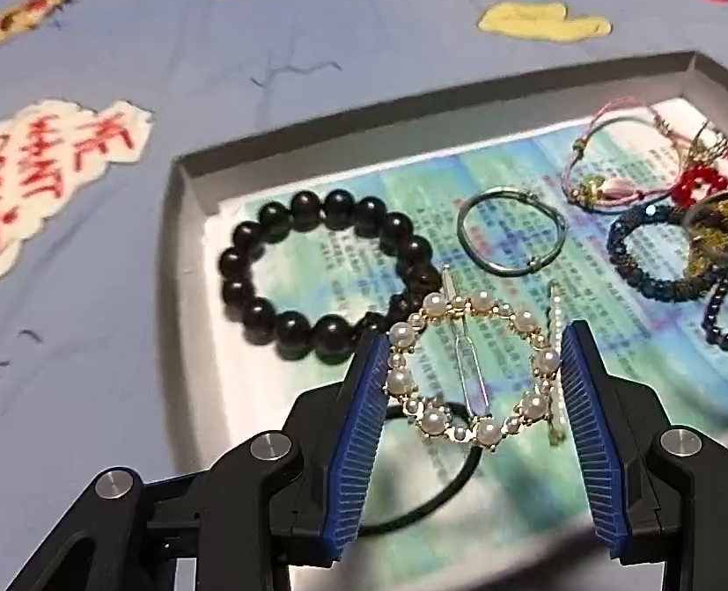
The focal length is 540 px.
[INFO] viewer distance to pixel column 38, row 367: 19.9 centimetres
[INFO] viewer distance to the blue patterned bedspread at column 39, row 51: 37.8 centimetres
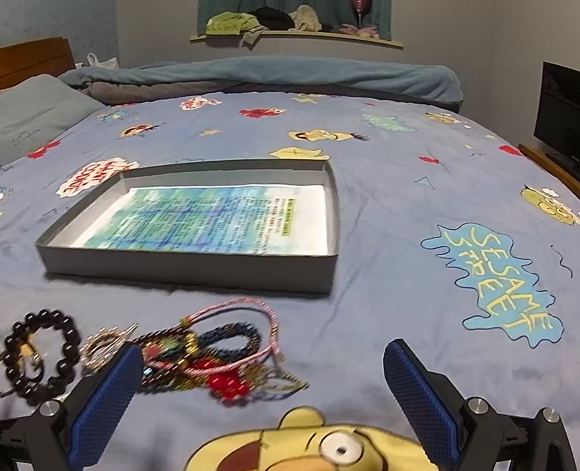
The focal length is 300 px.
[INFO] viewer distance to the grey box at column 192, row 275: 21.8 centimetres
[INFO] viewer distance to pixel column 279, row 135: 58.6 centimetres
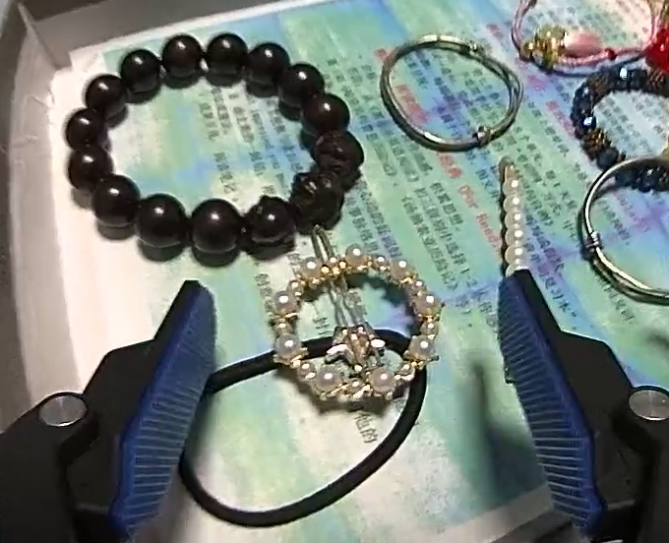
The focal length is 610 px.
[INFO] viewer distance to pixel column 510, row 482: 13.2 centimetres
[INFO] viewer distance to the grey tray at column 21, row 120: 16.1 centimetres
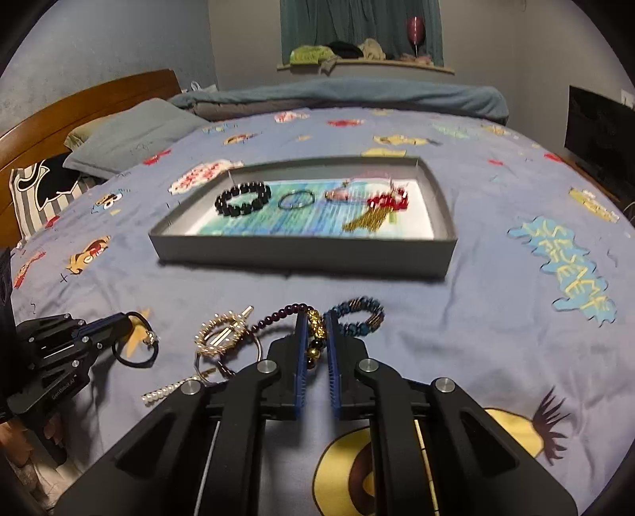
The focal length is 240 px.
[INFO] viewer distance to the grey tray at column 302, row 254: 18.3 centimetres
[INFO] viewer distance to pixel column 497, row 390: 9.5 centimetres
